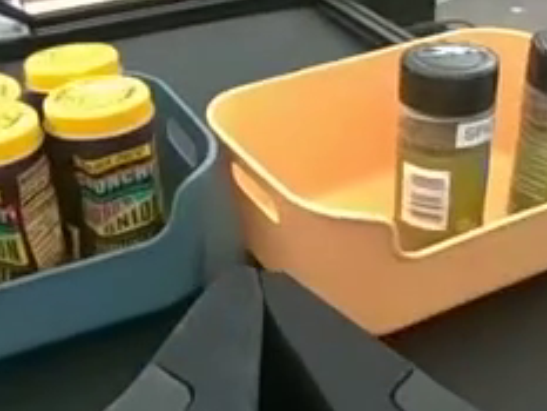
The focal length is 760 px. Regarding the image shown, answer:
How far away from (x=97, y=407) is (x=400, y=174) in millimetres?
178

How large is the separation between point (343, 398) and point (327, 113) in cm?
37.3

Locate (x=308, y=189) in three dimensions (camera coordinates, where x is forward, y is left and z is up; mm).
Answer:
(449, -19, 10)

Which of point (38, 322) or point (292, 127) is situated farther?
point (292, 127)

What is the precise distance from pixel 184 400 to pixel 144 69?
602mm

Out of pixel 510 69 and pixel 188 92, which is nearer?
pixel 510 69

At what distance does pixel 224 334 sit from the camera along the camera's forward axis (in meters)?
0.083

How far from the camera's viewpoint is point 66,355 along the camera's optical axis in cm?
35.1

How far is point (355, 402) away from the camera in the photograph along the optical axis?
0.234 feet

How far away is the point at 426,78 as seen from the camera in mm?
345

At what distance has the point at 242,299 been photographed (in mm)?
94

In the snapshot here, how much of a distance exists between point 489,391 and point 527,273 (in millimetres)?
71

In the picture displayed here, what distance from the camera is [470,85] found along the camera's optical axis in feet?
1.127

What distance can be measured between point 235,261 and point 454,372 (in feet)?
0.406

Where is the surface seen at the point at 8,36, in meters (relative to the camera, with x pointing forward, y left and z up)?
(0.682, 0.247, 0.157)

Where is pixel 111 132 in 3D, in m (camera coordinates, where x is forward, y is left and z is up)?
(0.326, 0.071, 0.032)

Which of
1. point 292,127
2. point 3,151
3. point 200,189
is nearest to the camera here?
point 3,151

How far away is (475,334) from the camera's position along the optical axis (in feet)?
1.165

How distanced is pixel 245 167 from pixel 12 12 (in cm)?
44.7

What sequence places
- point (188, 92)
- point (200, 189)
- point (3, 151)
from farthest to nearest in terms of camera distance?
point (188, 92)
point (200, 189)
point (3, 151)

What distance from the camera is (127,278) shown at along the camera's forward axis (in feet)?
1.125

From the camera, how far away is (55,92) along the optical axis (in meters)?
0.341
